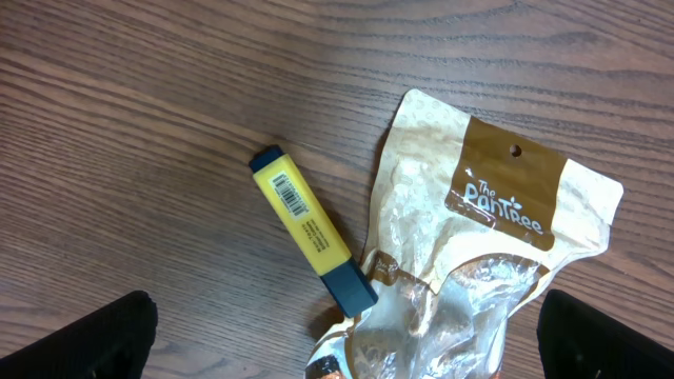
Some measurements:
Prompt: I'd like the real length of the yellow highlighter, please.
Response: The longest visible dimension of the yellow highlighter is 4.5 inches.

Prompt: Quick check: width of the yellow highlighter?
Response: Measured across, the yellow highlighter comes to 1.0 inches.

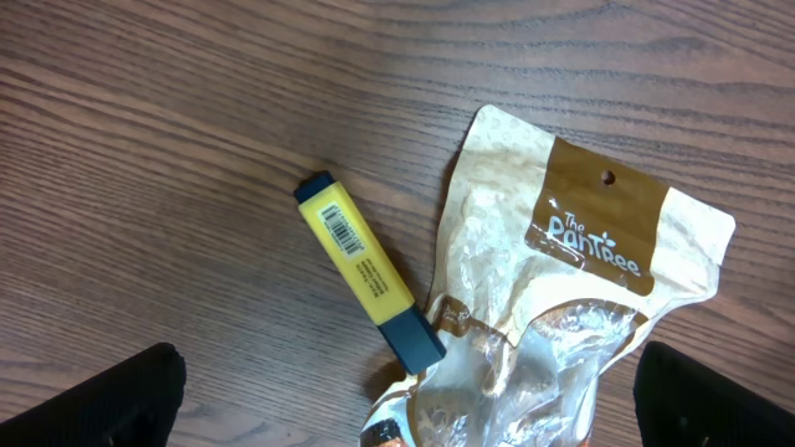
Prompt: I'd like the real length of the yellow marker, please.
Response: The longest visible dimension of the yellow marker is 4.5 inches.

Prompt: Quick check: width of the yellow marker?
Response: Measured across, the yellow marker comes to 0.9 inches.

